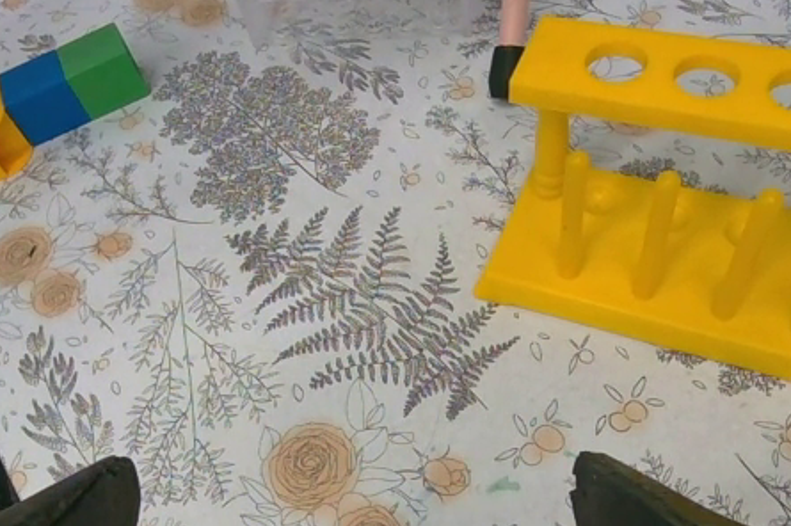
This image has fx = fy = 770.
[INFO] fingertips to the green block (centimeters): 37.5
